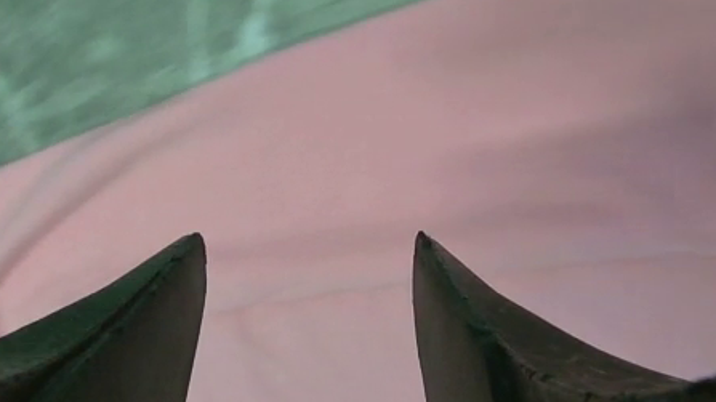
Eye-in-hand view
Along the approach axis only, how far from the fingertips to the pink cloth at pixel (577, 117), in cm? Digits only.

6.0

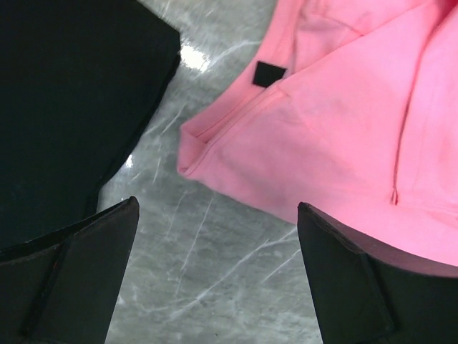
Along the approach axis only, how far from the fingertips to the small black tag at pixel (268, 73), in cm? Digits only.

9.5

